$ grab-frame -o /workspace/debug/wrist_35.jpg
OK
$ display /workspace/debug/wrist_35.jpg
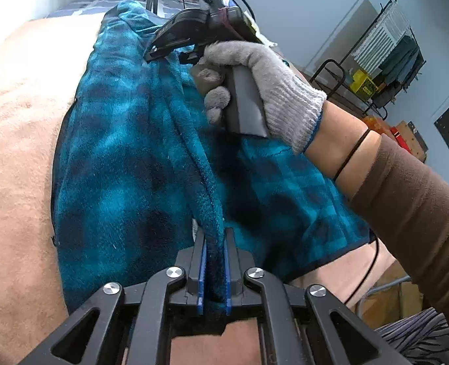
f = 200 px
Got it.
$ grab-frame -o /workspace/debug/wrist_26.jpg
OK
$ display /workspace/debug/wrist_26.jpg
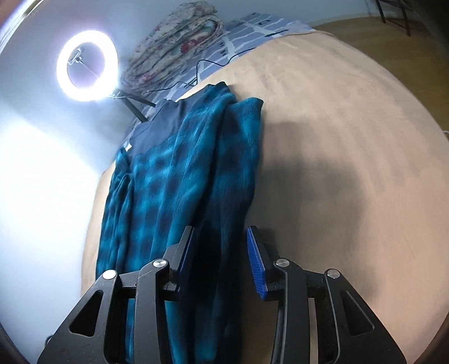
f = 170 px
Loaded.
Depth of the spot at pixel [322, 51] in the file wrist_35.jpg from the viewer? 77.2in.
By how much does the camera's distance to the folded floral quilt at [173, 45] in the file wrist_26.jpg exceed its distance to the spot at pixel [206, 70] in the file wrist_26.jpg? 8.1in.
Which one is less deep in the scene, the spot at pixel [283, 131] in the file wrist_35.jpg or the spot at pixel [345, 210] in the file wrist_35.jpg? The spot at pixel [283, 131] in the file wrist_35.jpg.
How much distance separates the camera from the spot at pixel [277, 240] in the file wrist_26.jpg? 5.1in.
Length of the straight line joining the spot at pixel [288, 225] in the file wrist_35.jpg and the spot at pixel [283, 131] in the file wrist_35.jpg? 4.2in.
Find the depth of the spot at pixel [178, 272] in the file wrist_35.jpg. 3.1in.
